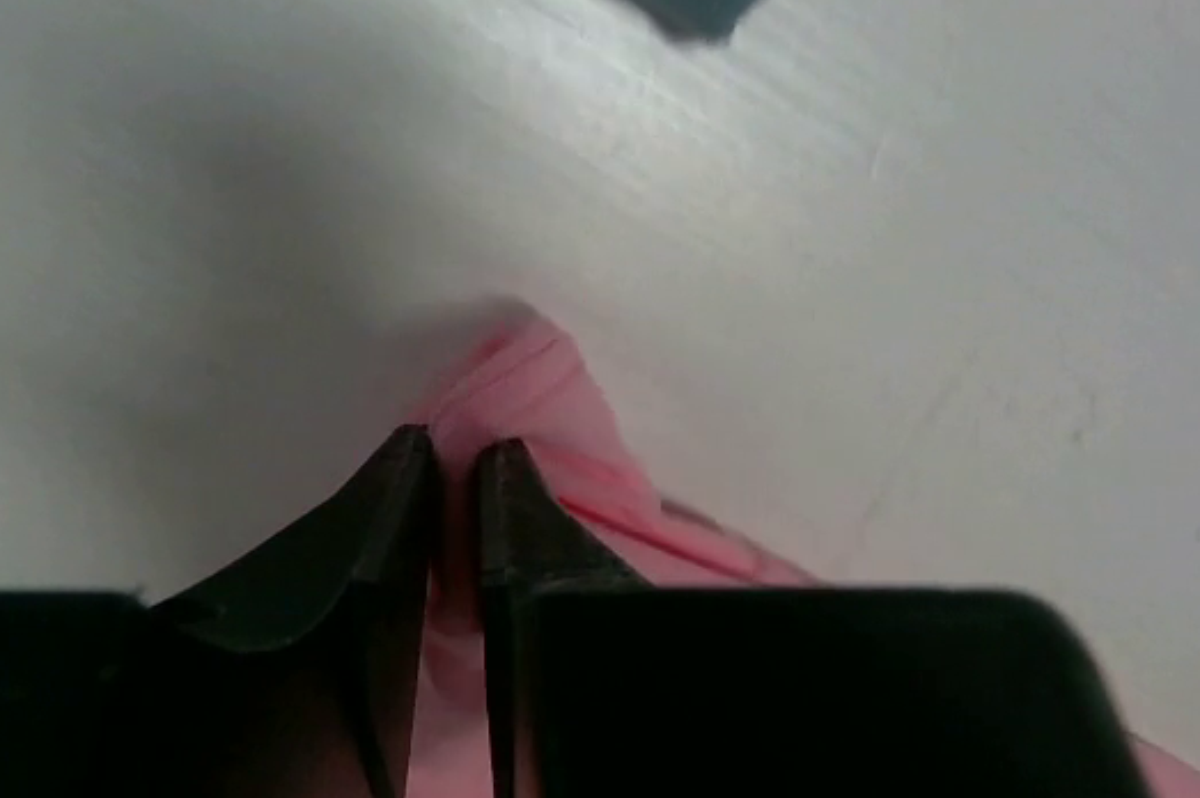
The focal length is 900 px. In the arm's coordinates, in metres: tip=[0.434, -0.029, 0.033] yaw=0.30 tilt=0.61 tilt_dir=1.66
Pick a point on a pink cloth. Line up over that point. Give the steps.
Pink cloth: pixel (528, 386)
Going straight down, the gripper lands at: (450, 430)
Error right in the picture: about 0.014 m
Error up in the picture: about 0.006 m
Picture right, in the arm's axes = (cos(yaw), sin(yaw)) = (cos(0.30), sin(0.30)) = (0.955, 0.296)
Picture up, in the arm's axes = (-sin(yaw), cos(yaw)) = (-0.296, 0.955)
Move = error right * picture right + error up * picture up = 0.014 * (0.955, 0.296) + 0.006 * (-0.296, 0.955) = (0.012, 0.010) m
Goal = tip + move = (0.434, -0.029) + (0.012, 0.010) = (0.446, -0.019) m
Distance to move = sqrt(0.012^2 + 0.010^2) = 0.016 m
Already lined up (within 0.02 m)? 0.016 < 0.02, so yes
